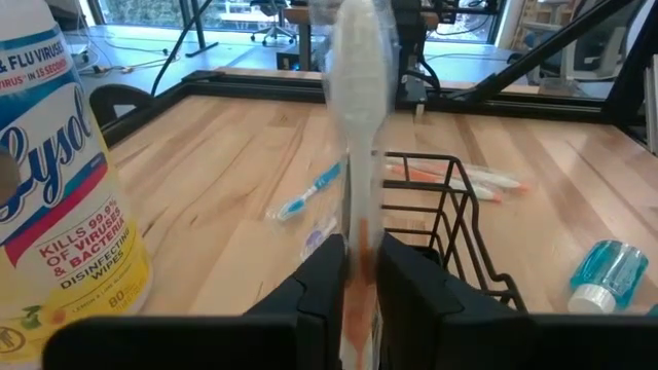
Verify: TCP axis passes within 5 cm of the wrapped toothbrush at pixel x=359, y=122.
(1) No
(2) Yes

(2) Yes

